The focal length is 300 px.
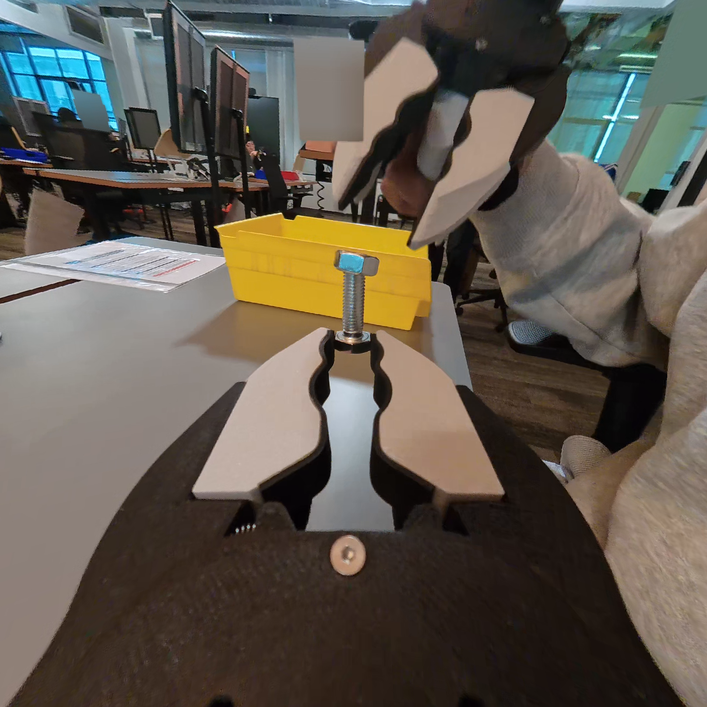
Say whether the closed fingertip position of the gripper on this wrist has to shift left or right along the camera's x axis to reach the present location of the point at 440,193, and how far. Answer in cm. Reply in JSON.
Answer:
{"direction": "right", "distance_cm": 3.7}

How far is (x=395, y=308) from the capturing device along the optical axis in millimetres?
394

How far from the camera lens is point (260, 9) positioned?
13.156 ft

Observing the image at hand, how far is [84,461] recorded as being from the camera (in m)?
0.198

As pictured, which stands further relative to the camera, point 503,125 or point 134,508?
point 503,125

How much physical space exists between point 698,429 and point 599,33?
5.879 m

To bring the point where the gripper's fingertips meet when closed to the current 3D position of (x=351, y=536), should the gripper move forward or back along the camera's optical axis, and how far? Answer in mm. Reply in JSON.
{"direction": "back", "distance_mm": 92}

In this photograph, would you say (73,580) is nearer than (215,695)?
No

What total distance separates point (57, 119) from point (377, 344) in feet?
13.483

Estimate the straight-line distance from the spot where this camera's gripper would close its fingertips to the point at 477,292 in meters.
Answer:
2.684

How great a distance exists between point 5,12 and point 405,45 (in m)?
8.345

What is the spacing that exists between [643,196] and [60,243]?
6166 millimetres

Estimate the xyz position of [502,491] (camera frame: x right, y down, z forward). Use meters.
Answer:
(0.032, 0.030, 0.064)

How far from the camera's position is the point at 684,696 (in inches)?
4.78

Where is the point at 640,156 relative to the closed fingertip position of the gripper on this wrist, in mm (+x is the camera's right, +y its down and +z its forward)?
(3491, -2381, 3458)

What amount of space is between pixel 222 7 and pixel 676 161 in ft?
20.343

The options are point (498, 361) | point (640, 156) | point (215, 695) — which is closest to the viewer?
point (215, 695)

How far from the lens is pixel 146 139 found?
2.753 metres

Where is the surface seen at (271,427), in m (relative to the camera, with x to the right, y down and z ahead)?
(-0.022, 0.020, 0.079)

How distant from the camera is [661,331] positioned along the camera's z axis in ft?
0.838

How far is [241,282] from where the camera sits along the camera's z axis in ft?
1.389

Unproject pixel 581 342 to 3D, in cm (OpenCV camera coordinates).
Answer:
(24.0, -1.1, 31.2)

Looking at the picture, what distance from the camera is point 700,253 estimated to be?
0.220 meters

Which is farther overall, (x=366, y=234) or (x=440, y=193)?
(x=366, y=234)

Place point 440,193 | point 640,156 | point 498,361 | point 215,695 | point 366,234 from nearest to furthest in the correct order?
point 215,695, point 440,193, point 366,234, point 498,361, point 640,156

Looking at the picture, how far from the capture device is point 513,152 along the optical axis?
13.1 cm

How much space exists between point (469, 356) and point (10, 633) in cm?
191.8
